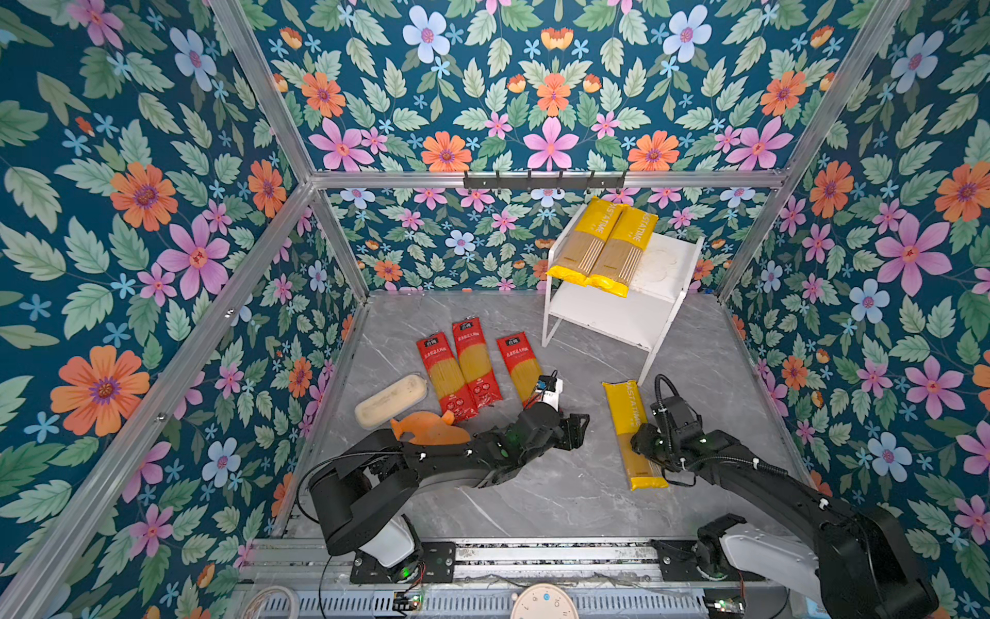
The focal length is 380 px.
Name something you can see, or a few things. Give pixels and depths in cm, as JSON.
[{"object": "white two-tier shelf", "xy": [657, 294], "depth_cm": 77.5}, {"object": "white round timer", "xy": [544, 600], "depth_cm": 69.5}, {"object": "aluminium base rail", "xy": [487, 559], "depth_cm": 77.1}, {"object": "black hook rail", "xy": [529, 183], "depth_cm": 92.7}]
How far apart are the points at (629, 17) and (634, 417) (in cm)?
83.4
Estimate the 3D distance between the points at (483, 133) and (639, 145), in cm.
37.2
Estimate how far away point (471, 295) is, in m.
1.238
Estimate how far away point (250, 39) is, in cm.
72.9
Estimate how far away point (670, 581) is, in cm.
72.9
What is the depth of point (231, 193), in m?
0.731
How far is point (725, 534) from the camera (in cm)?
64.4
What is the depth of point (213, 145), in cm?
68.6
